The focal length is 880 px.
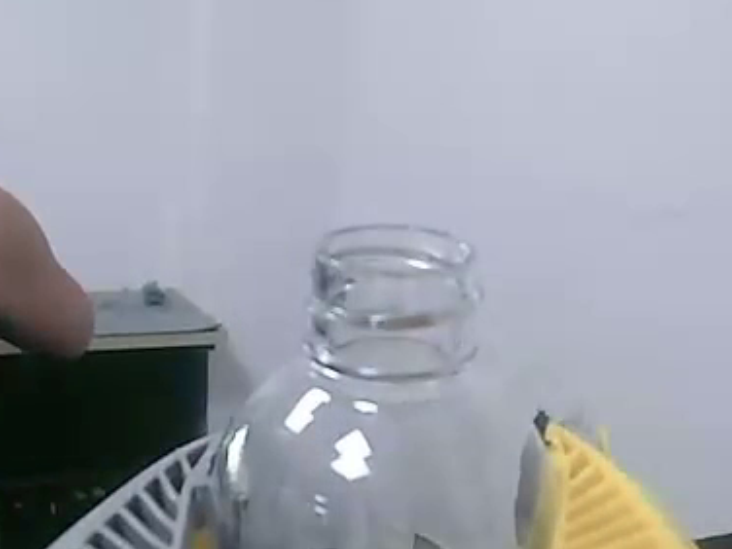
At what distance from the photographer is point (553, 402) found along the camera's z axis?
1159 mm

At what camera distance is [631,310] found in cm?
104.0

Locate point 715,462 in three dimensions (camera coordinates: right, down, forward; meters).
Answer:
(0.371, 0.199, 0.943)

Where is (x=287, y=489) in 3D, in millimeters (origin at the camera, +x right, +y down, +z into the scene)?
(-10, 27, 110)

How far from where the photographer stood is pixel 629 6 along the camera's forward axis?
1.048 metres

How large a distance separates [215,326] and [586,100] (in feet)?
3.055

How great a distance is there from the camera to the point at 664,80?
100.3 cm

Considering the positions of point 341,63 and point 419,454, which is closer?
point 419,454

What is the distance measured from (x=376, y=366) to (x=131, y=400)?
1721mm

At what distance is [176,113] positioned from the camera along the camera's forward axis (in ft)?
6.164

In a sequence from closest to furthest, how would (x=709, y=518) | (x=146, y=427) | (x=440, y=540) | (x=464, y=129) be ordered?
(x=440, y=540), (x=709, y=518), (x=464, y=129), (x=146, y=427)

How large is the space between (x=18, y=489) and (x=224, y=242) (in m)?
0.632

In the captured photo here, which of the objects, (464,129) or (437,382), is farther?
(464,129)

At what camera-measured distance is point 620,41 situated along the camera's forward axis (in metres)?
1.060

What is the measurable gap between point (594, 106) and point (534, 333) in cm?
30.6

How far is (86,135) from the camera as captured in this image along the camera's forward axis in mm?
1839

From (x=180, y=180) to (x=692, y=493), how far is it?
1.272 meters

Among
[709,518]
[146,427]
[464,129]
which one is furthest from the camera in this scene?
[146,427]

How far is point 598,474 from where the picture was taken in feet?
0.379

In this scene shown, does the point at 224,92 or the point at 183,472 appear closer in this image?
the point at 183,472

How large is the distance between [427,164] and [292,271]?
539mm

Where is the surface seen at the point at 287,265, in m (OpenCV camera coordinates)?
(-0.165, -0.018, 1.849)

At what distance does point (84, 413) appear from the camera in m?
1.725
